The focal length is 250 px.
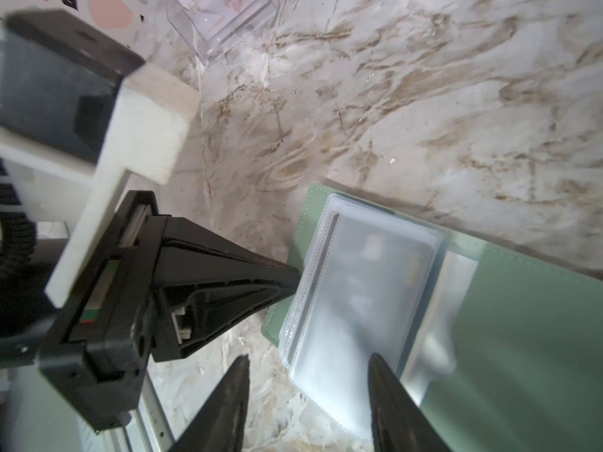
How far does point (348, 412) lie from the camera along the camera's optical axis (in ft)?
0.41

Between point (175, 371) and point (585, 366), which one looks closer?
point (585, 366)

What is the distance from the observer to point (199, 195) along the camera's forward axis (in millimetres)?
253

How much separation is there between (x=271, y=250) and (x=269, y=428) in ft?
0.35

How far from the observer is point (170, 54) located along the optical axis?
34.5 cm

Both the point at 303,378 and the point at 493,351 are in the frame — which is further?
the point at 303,378

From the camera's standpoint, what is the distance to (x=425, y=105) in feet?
0.46

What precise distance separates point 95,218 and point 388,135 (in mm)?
145

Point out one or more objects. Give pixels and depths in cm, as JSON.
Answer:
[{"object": "card holder", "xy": [539, 332], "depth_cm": 9.6}, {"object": "frosted plastic sleeves", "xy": [363, 305], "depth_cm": 12.7}, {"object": "marble-look table", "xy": [461, 98], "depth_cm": 13.0}]

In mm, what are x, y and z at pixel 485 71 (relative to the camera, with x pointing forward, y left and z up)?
(126, -94, 74)

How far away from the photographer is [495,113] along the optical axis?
120mm

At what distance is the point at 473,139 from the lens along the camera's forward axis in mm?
124

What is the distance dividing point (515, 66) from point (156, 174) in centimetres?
16.5

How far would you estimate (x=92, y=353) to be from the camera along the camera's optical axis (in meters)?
0.09

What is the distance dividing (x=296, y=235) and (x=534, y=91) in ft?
0.46

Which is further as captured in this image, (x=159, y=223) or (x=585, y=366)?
(x=159, y=223)

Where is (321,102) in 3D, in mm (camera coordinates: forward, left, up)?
(183, -15, 84)

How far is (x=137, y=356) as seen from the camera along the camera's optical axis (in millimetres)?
96
